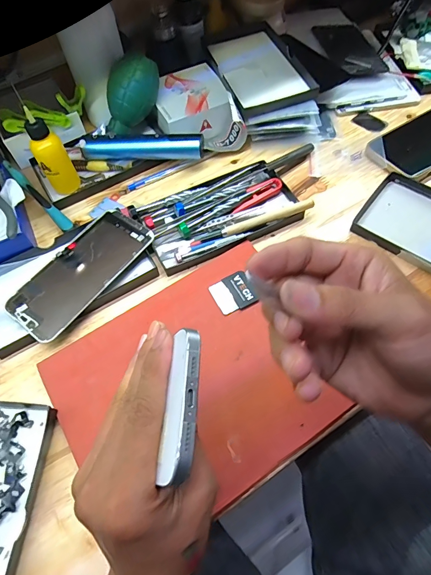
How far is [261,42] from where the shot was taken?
541 millimetres

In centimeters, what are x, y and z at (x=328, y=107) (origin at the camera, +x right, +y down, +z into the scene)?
(16.1, -25.5, 51.7)

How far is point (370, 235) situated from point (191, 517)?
12.91 inches

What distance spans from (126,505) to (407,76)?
0.64 metres

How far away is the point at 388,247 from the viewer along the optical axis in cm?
39.1

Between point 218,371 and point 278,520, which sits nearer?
point 218,371

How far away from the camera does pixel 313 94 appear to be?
0.47 meters

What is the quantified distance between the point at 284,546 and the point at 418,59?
100.3cm

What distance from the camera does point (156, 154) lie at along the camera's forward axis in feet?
1.51

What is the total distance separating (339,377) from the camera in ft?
0.73

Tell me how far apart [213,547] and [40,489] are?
212mm

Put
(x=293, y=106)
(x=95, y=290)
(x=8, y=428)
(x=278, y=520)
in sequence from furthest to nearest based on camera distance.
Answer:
(x=278, y=520) > (x=293, y=106) > (x=95, y=290) > (x=8, y=428)

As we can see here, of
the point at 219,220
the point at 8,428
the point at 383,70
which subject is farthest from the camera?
the point at 383,70

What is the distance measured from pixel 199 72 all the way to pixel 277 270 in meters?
0.45

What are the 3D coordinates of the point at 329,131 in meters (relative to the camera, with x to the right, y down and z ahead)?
(0.157, -0.214, 0.501)

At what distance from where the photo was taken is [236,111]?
44.8 centimetres

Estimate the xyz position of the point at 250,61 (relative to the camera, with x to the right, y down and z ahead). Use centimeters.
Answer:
(5.1, -32.3, 52.2)

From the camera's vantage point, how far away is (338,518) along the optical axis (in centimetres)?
40.7

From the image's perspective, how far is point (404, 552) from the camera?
36.6 centimetres

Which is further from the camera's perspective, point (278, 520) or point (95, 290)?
point (278, 520)

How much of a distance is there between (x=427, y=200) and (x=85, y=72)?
17.81 inches

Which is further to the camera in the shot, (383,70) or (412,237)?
(383,70)

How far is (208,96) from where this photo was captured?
1.604 feet
